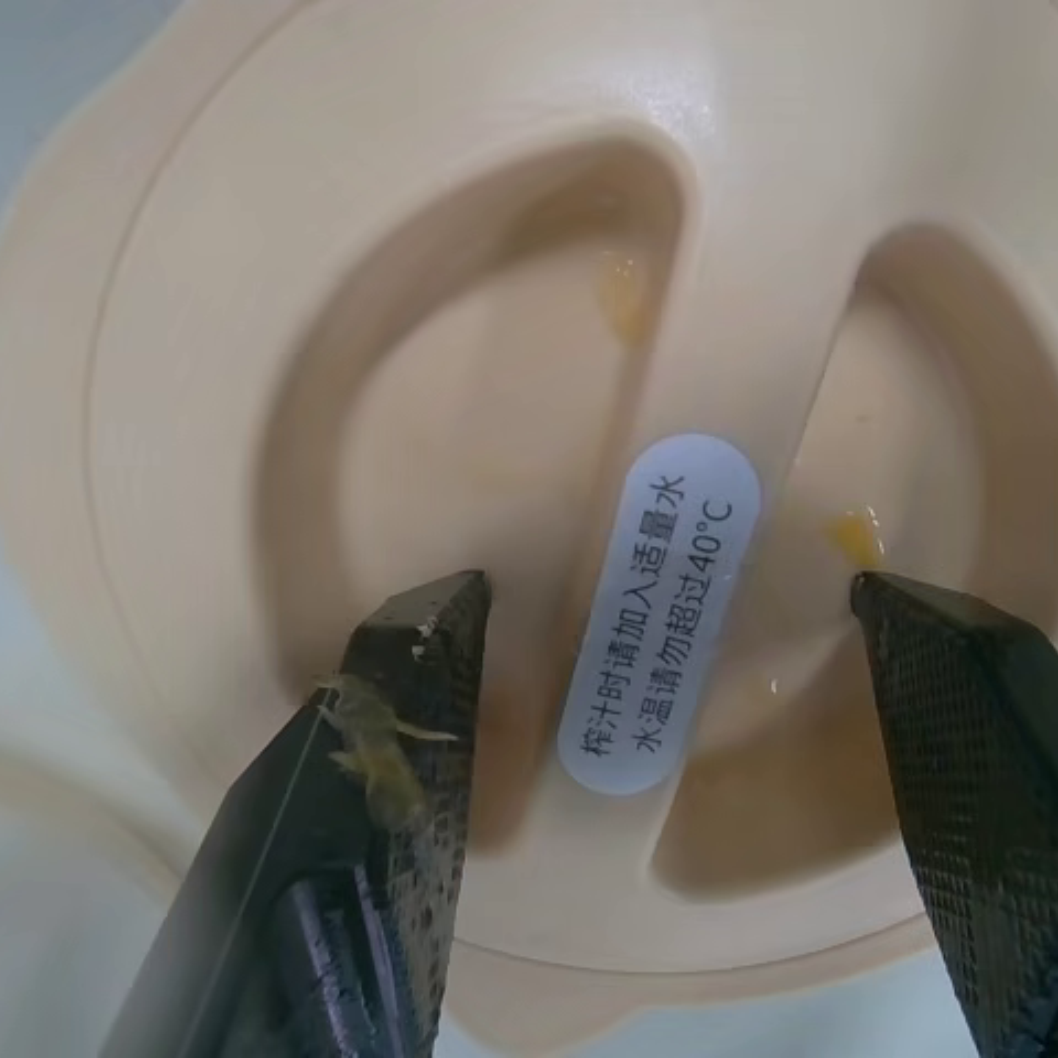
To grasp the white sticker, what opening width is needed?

Somewhere near 1.3 cm.

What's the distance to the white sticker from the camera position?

8.4 cm from the camera.

